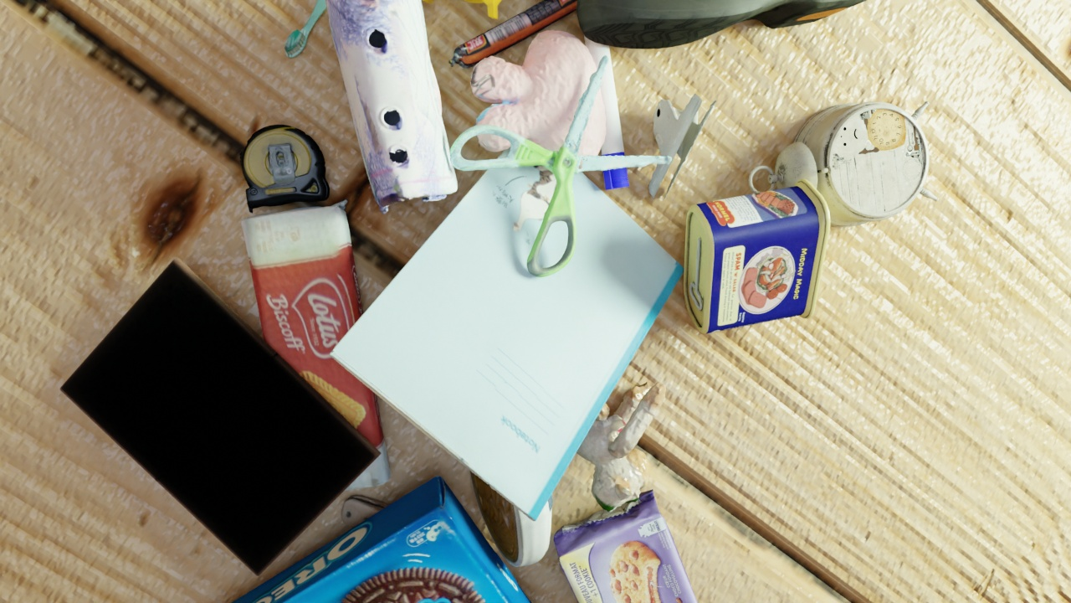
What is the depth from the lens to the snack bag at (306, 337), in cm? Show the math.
Edges: (301, 208), (348, 489)
Physical size across the view ≈ 22.2 cm
Size in pixels = √((348 − 301)² + (489 − 208)²) = 285 px
Focal length ≈ 770 px
Distance from the camera = focal length × physical size ÷ size in pixels = 770 × 22.2 ÷ 285 = 60.0 cm
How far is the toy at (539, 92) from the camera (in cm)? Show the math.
Edges: (472, 93), (601, 94)
Physical size across the view ≈ 9.8 cm
Size in pixels = √((601 − 472)² + (94 − 93)²) = 129 px
Distance from the camera = focal length × physical size ÷ size in pixels = 770 × 9.8 ÷ 129 = 58.5 cm
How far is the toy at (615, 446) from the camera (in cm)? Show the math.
Edges: (633, 387), (605, 509)
Physical size across the view ≈ 10.0 cm
Size in pixels = √((633 − 605)² + (509 − 387)²) = 125 px
Distance from the camera = focal length × physical size ÷ size in pixels = 770 × 10.0 ÷ 125 = 61.6 cm
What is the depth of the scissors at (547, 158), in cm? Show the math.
Edges: (450, 160), (608, 60)
Physical size across the view ≈ 13.7 cm
Size in pixels = √((608 − 450)² + (160 − 60)²) = 187 px
Distance from the camera = focal length × physical size ÷ size in pixels = 770 × 13.7 ÷ 187 = 56.4 cm
